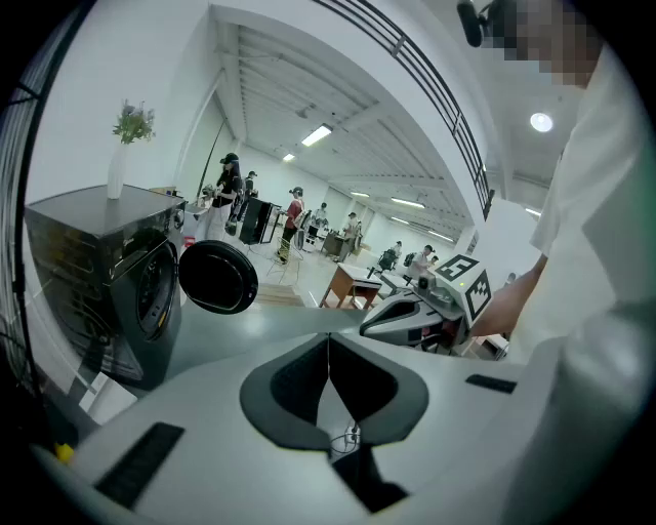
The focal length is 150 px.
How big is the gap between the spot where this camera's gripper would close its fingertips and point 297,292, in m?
2.381

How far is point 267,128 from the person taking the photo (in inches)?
110.22

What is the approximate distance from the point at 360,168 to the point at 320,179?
161.6 cm

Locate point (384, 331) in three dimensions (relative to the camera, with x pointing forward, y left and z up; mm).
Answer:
(176, -72, -89)

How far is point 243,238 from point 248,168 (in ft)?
7.736

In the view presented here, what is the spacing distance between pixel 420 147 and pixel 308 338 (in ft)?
9.376

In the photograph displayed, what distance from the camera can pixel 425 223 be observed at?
13.939 ft

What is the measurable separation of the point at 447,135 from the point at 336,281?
250.7 cm

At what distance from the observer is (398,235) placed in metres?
4.568

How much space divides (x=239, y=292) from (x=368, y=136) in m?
2.860

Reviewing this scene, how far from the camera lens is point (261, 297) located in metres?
1.917

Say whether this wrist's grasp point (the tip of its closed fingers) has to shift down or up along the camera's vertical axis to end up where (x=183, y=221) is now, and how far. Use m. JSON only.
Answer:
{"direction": "up", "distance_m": 0.493}

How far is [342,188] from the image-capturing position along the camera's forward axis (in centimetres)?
474.2

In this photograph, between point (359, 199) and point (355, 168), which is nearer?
point (355, 168)

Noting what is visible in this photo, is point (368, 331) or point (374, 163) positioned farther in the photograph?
point (374, 163)

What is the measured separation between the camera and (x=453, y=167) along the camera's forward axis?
1702mm

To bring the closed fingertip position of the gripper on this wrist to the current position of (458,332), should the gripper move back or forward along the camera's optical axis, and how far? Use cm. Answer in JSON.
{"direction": "forward", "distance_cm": 4.3}

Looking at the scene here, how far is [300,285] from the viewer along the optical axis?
8.621 ft

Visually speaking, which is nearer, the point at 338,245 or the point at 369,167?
the point at 369,167

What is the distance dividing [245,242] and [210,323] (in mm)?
2736

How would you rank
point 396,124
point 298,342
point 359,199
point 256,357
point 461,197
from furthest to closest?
point 359,199 → point 461,197 → point 396,124 → point 298,342 → point 256,357

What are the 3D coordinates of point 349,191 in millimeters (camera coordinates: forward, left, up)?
(4747, -713, 2236)

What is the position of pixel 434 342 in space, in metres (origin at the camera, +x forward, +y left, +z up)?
(0.179, -0.151, -0.117)

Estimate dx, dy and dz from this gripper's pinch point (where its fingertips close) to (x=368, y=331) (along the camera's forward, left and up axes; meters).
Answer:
(0.074, -0.045, -0.038)

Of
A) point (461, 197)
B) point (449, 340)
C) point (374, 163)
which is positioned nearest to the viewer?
point (449, 340)

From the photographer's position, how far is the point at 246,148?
374.2 cm

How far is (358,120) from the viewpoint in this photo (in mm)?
1733
